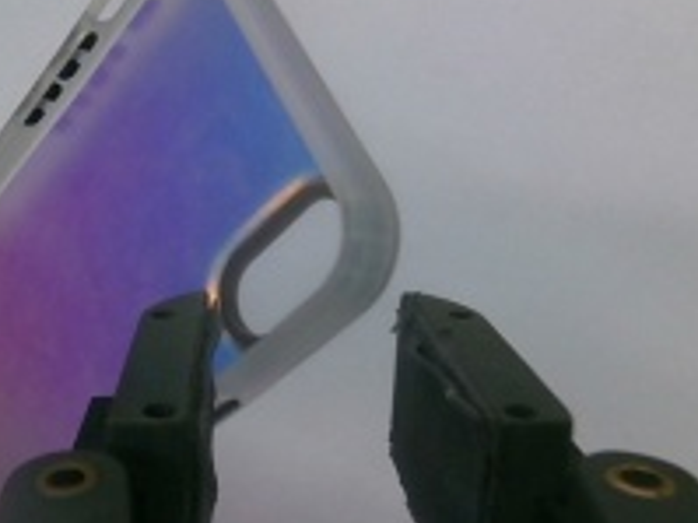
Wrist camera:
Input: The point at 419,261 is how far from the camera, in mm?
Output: about 262 mm
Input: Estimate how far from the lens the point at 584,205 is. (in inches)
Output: about 10.4 in
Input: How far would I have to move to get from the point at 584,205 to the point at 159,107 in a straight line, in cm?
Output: about 17.6 cm
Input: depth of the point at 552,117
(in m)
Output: about 0.291 m
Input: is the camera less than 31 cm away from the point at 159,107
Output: yes
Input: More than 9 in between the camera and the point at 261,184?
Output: no
